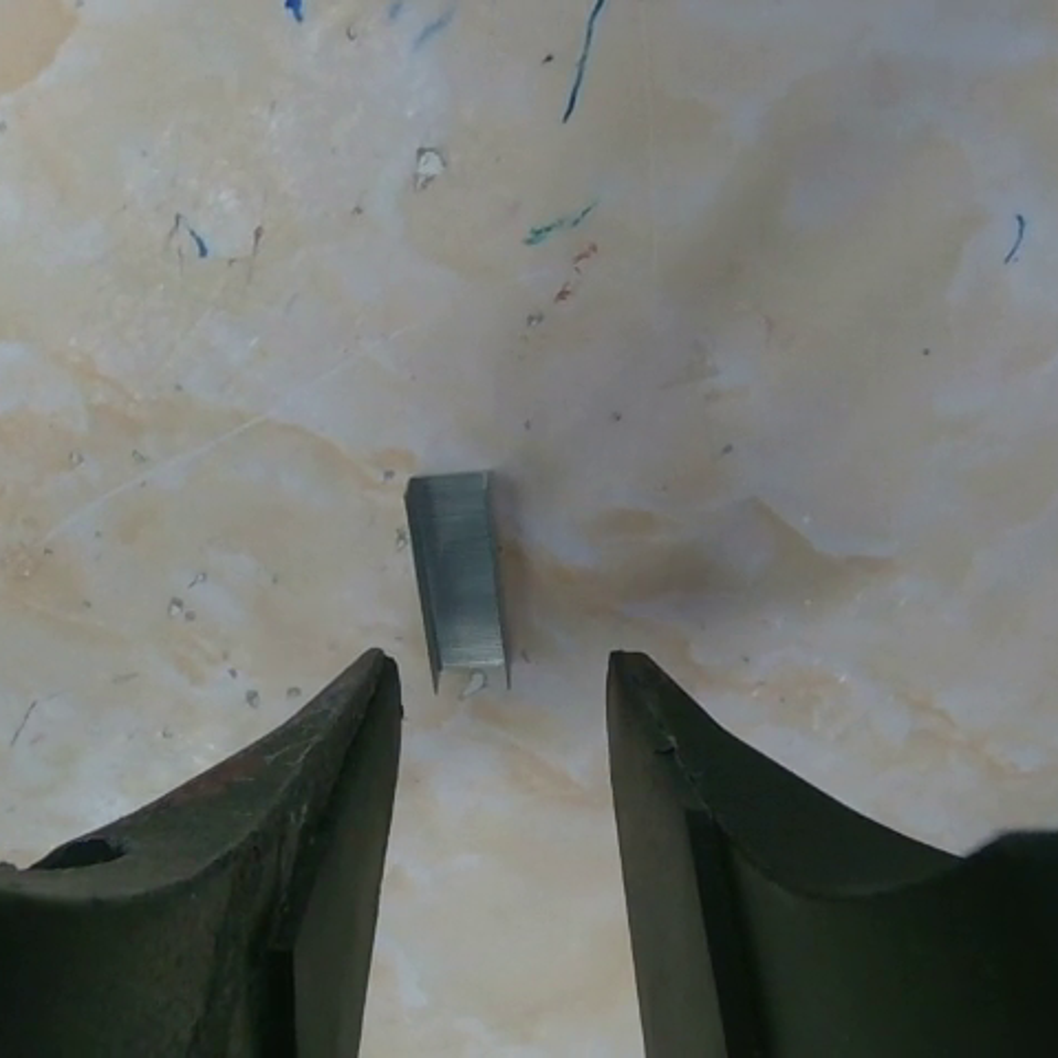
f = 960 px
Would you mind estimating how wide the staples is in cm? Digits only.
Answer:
1.3
